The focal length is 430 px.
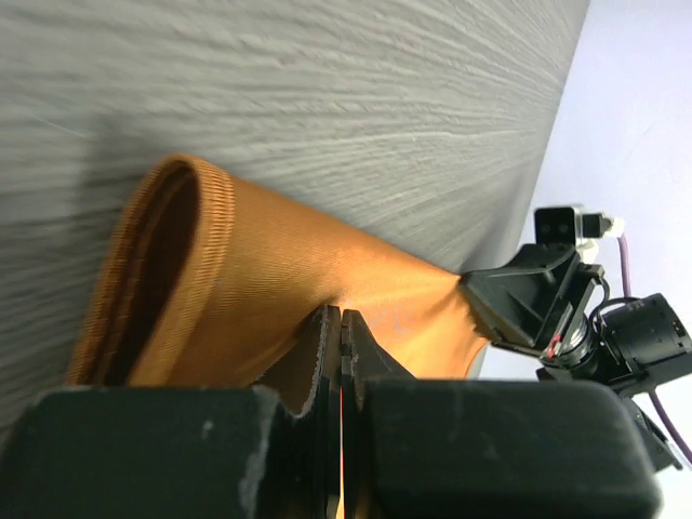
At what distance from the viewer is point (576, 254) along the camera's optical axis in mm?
362

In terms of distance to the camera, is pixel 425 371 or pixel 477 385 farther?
pixel 425 371

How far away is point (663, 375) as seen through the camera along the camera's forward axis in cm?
36.2

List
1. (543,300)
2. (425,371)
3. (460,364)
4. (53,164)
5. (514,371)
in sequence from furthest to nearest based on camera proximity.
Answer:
(514,371)
(460,364)
(543,300)
(425,371)
(53,164)

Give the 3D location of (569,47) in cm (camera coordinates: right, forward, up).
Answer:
(24.2, 45.7, 23.4)

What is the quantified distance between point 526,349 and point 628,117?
1.222ft

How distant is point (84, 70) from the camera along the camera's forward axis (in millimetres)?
64

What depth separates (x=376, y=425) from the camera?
0.033 meters

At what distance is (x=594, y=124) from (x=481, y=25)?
1.405 feet

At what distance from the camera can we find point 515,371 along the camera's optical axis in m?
0.665

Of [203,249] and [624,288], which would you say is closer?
[203,249]

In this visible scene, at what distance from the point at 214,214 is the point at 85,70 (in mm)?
30

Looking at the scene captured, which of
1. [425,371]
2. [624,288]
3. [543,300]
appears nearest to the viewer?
[425,371]

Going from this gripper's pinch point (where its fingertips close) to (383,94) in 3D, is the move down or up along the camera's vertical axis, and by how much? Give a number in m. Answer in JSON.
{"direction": "up", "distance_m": 0.074}

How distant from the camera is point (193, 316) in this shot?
88mm

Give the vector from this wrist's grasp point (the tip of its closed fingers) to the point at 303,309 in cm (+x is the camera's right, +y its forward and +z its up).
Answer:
(-1.0, -2.1, 0.4)

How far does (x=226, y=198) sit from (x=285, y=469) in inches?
2.17

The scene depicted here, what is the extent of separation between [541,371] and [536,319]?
0.114 meters

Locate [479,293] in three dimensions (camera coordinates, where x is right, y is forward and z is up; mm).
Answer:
(99, 316, -24)

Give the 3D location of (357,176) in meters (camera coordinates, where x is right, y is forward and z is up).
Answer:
(0.003, 0.144, 0.029)

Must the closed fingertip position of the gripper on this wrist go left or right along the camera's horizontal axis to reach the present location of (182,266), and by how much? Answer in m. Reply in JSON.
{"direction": "left", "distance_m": 0.029}

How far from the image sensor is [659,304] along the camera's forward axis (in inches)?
14.31

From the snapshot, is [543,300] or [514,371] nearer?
[543,300]

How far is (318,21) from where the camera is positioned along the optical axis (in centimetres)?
10.4

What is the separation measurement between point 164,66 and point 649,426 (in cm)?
46.6

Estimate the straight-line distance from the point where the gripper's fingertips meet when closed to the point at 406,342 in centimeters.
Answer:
10.0

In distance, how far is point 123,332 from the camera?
8.0cm
